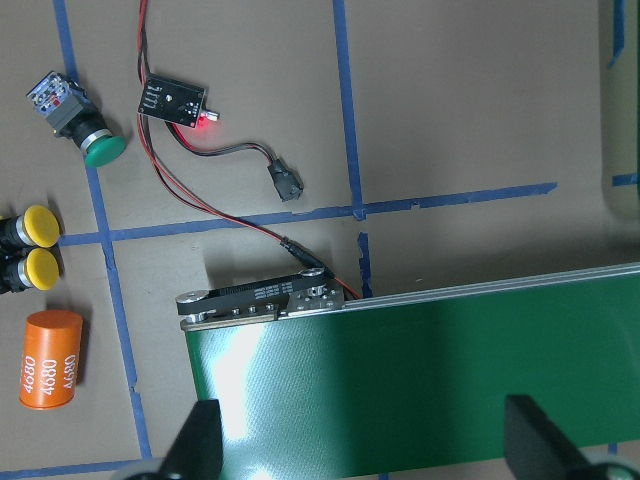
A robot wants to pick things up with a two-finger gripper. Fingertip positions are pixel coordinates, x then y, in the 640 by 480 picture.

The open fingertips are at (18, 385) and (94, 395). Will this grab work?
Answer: Yes

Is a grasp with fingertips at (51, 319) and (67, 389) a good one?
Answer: No

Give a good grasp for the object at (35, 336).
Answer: [[21, 348], [96, 361]]

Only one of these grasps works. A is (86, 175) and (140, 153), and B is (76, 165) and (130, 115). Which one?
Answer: B

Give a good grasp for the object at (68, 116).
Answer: [[59, 146], [108, 99]]

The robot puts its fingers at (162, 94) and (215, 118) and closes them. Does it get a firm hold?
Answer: No

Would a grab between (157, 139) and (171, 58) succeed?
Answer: Yes

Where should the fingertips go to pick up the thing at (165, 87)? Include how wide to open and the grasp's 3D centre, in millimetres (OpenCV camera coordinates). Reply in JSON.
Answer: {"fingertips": [[176, 136], [190, 72]], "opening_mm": 57, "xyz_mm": [-124, -122, 412]}

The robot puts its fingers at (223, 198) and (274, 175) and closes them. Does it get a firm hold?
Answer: No

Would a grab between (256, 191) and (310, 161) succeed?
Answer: Yes

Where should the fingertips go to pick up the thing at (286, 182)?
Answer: [[265, 191], [305, 170]]

